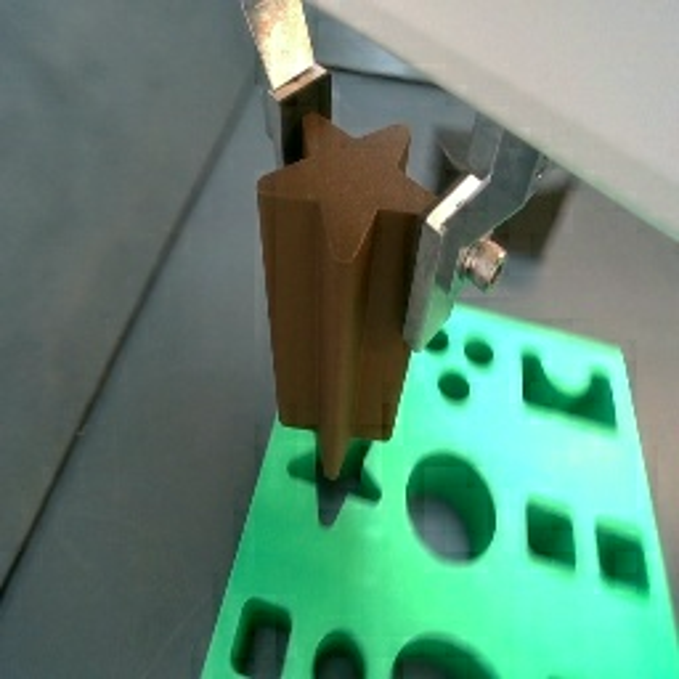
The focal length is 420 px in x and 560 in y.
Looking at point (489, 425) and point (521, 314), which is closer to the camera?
point (489, 425)

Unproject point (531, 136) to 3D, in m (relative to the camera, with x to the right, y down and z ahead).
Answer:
(0.033, -0.026, 0.069)

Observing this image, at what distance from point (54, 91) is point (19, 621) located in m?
0.277

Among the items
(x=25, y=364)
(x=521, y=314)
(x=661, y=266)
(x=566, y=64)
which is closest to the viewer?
(x=566, y=64)

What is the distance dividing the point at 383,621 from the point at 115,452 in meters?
0.210

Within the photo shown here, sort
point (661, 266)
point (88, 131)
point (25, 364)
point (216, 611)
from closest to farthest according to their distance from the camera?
point (216, 611)
point (25, 364)
point (88, 131)
point (661, 266)

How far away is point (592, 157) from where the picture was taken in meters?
0.064

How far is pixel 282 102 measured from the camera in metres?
0.134

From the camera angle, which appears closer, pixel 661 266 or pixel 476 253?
pixel 476 253

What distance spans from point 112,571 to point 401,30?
0.284m

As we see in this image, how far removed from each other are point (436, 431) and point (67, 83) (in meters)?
0.341

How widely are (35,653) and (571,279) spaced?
0.473 meters

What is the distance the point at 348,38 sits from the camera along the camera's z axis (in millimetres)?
628

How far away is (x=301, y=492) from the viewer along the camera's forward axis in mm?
241

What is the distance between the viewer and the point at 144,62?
1.304 feet

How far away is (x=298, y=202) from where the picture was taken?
0.119 m

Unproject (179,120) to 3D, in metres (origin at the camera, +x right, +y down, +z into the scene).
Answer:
(-0.160, -0.175, 0.434)

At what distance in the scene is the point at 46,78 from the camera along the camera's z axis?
0.306m

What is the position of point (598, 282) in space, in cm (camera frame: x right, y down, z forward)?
(26.0, -4.4, 40.1)

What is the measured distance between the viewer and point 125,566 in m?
0.264

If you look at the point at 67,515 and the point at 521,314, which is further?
the point at 521,314

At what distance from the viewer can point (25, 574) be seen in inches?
10.21

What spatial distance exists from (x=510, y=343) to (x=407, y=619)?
0.165 m
